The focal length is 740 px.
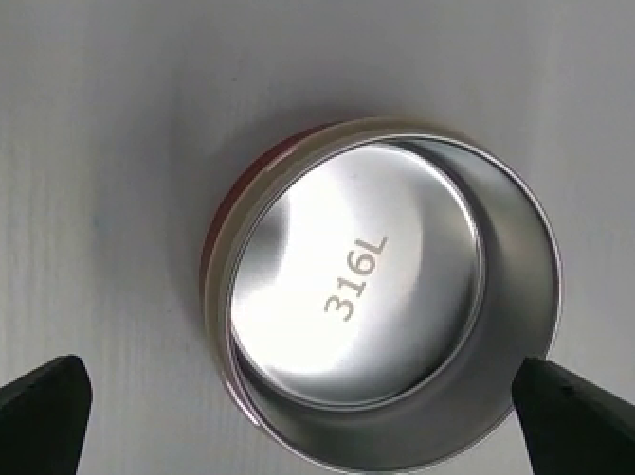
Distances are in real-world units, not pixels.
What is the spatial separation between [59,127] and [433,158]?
5.01 inches

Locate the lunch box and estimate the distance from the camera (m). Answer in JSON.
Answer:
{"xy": [380, 296], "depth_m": 0.278}

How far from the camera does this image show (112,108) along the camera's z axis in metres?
0.245

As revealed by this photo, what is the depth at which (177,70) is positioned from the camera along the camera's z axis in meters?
0.248

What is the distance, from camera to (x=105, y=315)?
0.255 meters

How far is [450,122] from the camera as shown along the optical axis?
10.84 inches

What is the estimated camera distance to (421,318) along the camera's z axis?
28.3 cm

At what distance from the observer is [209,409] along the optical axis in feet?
0.883

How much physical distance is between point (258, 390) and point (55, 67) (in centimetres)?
12.7

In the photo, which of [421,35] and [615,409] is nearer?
[615,409]

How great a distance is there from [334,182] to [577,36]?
108mm

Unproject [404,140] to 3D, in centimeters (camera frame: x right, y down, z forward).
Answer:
(3.1, -3.4, 26.2)

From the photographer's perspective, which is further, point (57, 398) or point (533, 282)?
point (533, 282)

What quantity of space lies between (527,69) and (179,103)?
12.9 cm

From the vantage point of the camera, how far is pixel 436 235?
28.0 centimetres

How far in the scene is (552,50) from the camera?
0.920 ft

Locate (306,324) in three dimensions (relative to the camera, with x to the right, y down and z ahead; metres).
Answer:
(-0.004, 0.032, 0.271)

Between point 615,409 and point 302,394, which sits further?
point 302,394
